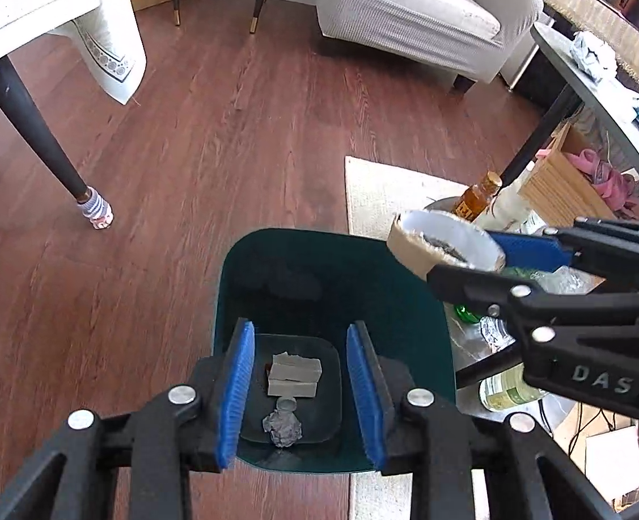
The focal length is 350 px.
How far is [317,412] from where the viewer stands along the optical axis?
1.693 feet

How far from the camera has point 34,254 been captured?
50.7cm

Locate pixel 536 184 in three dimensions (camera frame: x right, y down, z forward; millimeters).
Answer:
(253, -83, 342)

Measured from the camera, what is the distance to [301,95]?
915 mm

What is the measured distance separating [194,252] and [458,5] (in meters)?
1.069

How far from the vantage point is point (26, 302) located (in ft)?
1.517

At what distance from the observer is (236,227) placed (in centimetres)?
65.5

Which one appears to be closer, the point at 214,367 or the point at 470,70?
the point at 214,367

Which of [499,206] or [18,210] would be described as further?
[18,210]

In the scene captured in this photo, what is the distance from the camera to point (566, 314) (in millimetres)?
93

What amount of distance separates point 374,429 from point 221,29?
53.16 inches

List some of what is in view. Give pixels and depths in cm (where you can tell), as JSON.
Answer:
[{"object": "crumpled grey wad", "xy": [282, 428], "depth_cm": 46.4}, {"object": "sofa", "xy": [417, 7], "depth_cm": 83.0}, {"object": "tube", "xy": [445, 243]}, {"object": "dark green trash bin", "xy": [281, 274], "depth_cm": 40.4}]

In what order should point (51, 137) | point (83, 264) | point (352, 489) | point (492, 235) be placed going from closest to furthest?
point (492, 235), point (51, 137), point (352, 489), point (83, 264)

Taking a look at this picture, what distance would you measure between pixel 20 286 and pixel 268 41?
108.5 cm

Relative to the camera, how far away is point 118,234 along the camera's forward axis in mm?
581

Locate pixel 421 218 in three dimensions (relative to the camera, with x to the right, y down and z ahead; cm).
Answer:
(5.2, -2.1, 17.2)

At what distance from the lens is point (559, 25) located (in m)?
1.046

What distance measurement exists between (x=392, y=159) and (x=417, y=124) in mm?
226
